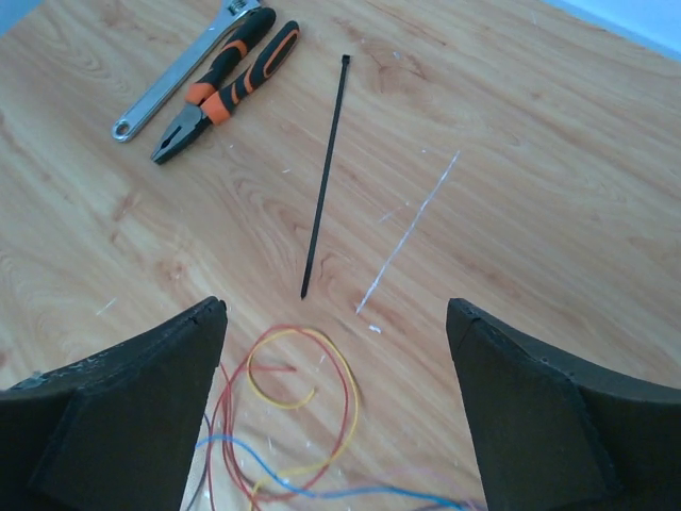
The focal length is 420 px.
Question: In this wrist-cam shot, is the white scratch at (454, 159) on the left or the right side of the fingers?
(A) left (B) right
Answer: (B) right

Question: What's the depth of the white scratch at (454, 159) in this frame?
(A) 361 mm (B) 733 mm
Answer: (A) 361 mm

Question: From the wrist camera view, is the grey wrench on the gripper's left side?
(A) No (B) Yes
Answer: (B) Yes

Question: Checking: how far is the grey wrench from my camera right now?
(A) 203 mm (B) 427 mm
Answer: (B) 427 mm

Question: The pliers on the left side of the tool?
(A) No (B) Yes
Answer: (B) Yes

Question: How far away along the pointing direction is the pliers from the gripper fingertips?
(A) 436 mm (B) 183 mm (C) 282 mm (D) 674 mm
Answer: (C) 282 mm

